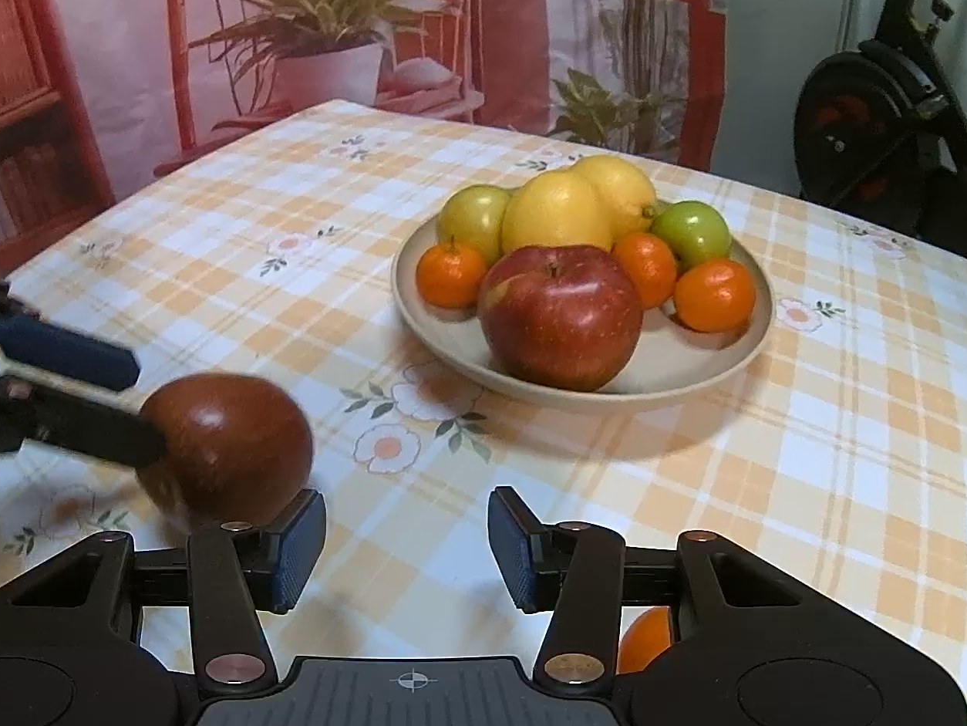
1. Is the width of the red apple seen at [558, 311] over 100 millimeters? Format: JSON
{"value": false}
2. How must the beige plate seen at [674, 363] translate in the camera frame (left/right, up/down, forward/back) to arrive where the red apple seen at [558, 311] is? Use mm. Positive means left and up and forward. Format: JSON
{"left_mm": 70, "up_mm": 18, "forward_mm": -47}
